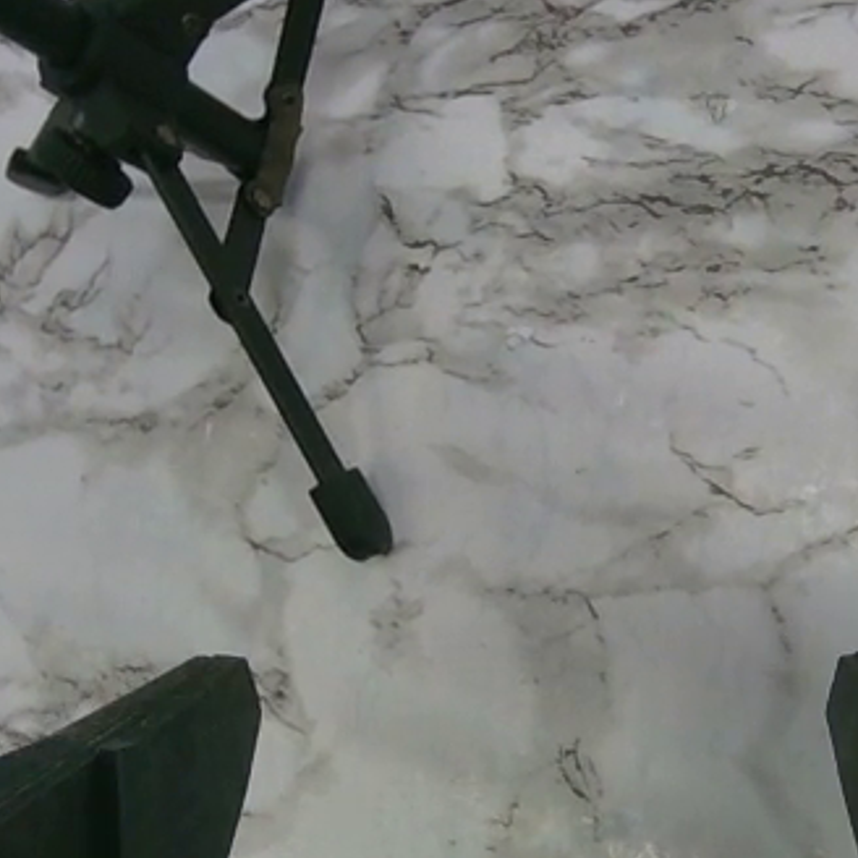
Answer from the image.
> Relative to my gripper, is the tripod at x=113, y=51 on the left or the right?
left
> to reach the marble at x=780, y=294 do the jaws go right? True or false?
true
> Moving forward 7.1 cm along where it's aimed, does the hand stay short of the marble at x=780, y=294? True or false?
true
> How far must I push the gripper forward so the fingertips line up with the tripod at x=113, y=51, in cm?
15.5
